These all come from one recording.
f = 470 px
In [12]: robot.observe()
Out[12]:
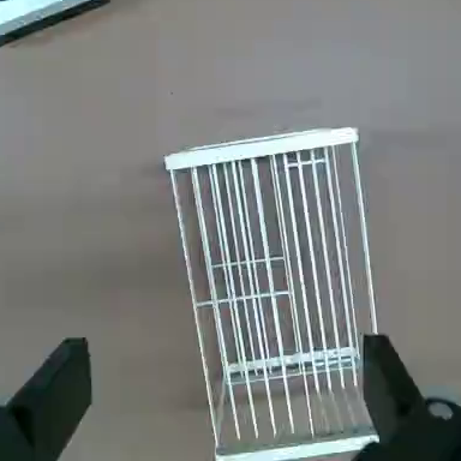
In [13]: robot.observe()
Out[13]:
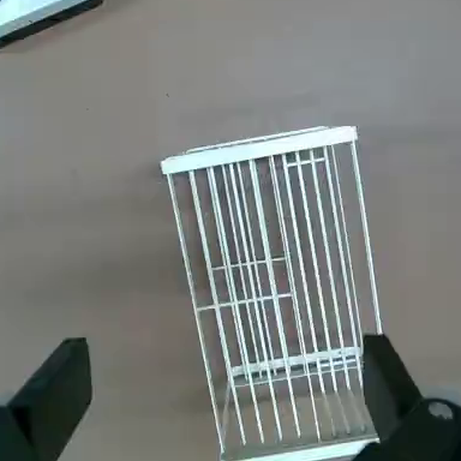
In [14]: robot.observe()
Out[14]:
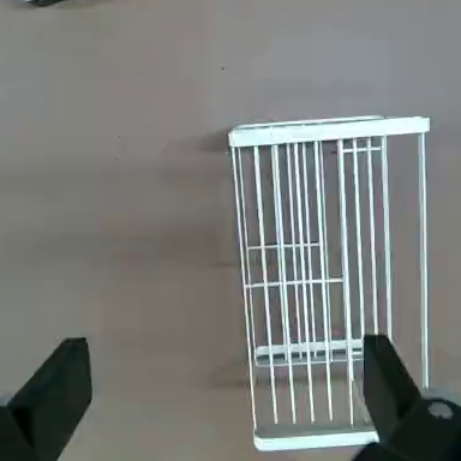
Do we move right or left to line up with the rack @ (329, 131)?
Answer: Right
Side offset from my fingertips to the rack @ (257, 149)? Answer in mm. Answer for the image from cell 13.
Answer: Right: 9 mm
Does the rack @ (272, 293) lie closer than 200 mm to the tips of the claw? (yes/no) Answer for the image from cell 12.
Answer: No
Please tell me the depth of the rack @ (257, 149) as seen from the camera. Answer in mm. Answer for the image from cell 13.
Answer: 421 mm
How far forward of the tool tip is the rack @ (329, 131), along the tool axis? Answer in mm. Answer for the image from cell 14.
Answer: 267 mm
